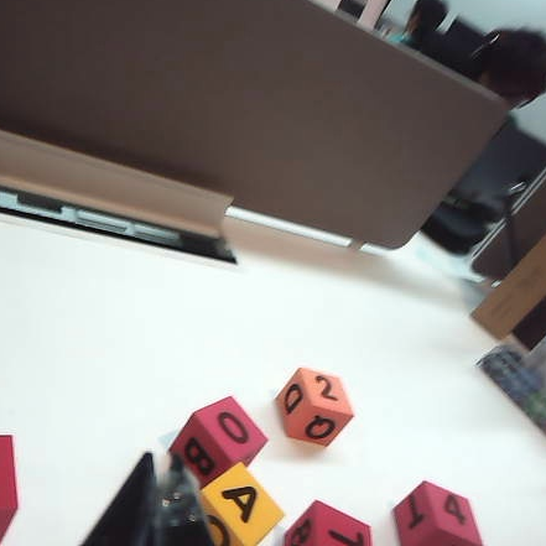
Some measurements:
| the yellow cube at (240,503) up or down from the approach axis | down |
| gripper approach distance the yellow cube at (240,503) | 0.205 m |
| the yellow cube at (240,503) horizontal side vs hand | right |
